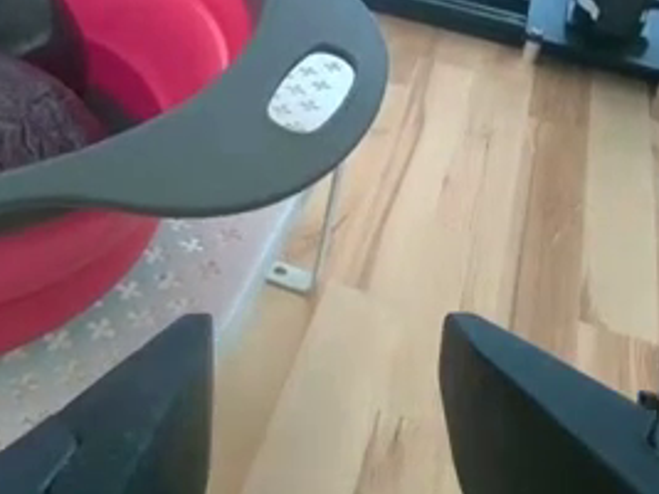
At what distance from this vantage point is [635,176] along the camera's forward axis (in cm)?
54.5

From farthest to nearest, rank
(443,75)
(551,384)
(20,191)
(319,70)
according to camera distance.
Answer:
(443,75), (319,70), (20,191), (551,384)

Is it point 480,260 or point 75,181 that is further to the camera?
point 480,260

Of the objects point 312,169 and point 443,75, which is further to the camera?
point 443,75

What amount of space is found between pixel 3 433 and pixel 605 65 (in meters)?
0.568

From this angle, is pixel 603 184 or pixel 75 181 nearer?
pixel 75 181

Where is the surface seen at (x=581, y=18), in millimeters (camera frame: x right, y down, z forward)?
(198, -181, 640)

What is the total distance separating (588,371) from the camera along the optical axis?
0.413 m

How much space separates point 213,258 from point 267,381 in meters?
0.154

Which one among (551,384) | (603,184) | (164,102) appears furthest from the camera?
(603,184)

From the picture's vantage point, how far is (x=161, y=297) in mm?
218

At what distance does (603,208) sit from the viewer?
0.513 metres

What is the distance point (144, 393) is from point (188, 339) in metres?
0.017

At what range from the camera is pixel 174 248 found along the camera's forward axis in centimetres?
23.2

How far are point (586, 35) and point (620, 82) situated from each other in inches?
1.79

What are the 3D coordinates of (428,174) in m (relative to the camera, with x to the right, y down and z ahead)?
(0.061, -0.046, 0.510)

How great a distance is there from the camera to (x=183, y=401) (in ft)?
0.259

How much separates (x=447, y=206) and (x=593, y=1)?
251 mm

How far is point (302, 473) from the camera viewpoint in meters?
0.344

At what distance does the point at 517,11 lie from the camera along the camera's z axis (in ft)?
2.222

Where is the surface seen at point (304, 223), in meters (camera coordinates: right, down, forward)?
(-0.015, -0.014, 0.456)

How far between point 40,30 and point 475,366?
0.168 meters

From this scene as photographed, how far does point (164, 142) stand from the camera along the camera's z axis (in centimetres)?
13.7
